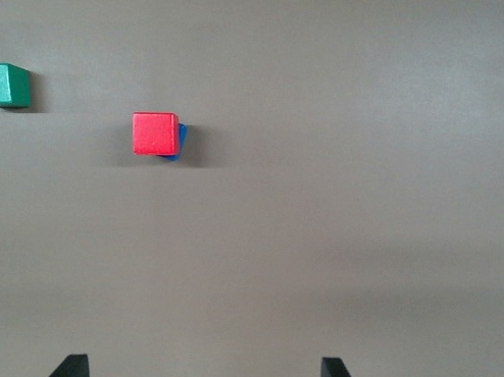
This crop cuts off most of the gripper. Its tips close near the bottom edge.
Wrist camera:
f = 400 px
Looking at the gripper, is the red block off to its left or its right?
The answer is left.
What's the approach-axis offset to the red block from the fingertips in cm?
32.4cm forward.
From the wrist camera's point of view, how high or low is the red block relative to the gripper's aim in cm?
13.7cm up relative to the gripper axis.
